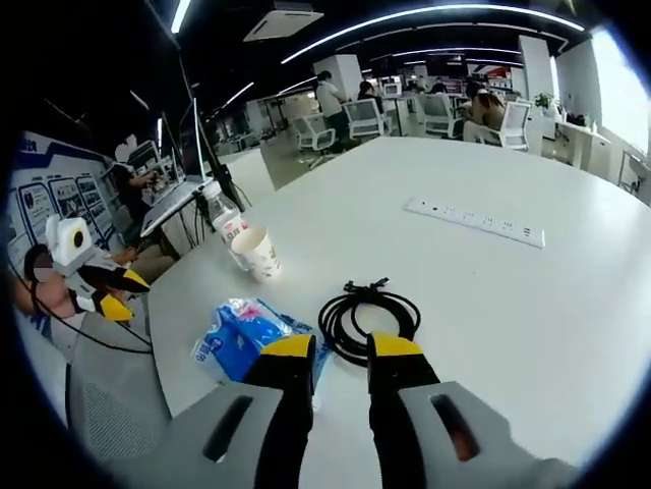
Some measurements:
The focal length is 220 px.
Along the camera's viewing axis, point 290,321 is 0.268 m out.
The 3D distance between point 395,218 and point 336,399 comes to 0.331 m.
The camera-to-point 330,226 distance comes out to 0.440 m.
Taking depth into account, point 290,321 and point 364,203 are 0.317 m apart.
